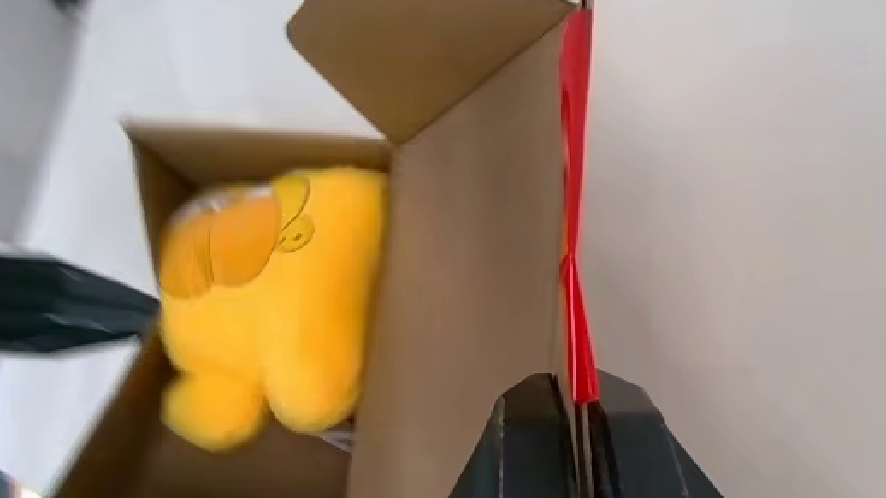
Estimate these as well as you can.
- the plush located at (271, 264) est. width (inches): 2.6
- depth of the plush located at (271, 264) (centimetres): 20.9
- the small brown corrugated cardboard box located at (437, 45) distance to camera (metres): 0.184
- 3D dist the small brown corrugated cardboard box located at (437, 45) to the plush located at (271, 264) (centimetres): 8.2
